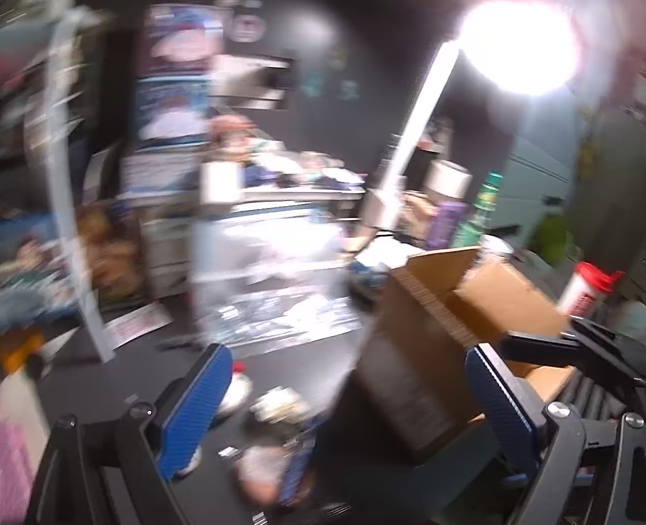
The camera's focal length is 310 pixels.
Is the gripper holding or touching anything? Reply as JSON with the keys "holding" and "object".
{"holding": false, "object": null}
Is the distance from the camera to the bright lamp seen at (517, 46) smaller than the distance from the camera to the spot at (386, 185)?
yes
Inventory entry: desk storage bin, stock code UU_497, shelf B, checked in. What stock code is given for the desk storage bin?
The stock code for the desk storage bin is UU_497.
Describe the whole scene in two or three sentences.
A cluttered dark desk is seen through a blurry camera, with an open brown box on the right and clear plastic storage in the middle. A bright lamp shines at the top right, and various bottles, containers and small items are spread around. Two black gripper arms with blue pads reach in from the lower edges.
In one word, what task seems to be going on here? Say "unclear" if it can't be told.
Unclear
